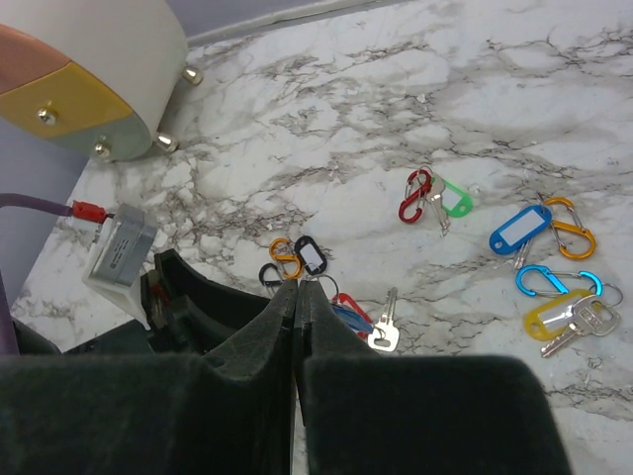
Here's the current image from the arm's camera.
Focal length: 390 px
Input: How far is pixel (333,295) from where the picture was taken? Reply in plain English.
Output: About 35.3 centimeters.
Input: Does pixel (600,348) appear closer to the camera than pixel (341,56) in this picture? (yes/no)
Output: yes
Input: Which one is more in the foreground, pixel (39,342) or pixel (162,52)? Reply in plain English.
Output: Going with pixel (39,342).
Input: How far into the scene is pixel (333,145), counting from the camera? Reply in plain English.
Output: Looks like 42.4 centimeters.
